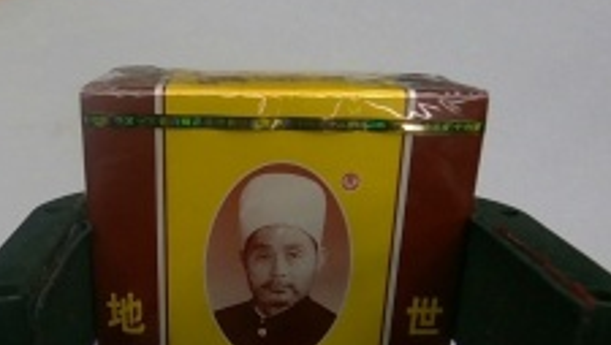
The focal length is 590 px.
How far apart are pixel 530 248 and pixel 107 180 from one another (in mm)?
58

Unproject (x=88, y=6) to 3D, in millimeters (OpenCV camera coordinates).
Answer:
(-125, -95, 328)

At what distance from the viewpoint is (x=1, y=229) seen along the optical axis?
0.227 meters

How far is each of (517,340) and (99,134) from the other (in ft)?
0.203

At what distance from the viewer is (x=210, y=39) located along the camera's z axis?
0.318 m

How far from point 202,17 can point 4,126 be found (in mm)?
126

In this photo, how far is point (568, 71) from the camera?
324 millimetres

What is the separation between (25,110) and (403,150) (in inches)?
9.43

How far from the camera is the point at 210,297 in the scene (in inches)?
3.43

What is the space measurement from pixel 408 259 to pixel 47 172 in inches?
8.09

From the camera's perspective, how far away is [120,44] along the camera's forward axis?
0.308 m

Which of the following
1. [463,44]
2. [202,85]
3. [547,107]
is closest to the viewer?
[202,85]

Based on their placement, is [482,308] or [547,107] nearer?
[482,308]

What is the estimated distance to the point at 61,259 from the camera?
0.073 metres

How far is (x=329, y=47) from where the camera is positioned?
32.2 centimetres

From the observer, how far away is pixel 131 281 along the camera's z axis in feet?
0.278

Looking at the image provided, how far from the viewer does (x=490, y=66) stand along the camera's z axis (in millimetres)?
322

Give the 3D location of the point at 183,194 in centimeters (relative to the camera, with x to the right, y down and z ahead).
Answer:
(-1.8, 0.3, 8.2)

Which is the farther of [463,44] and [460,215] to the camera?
[463,44]

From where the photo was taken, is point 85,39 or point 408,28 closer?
point 85,39

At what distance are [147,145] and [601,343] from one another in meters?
0.060

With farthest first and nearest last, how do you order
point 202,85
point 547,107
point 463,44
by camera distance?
1. point 463,44
2. point 547,107
3. point 202,85

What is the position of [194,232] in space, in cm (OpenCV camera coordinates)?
(-1.6, 0.9, 8.4)
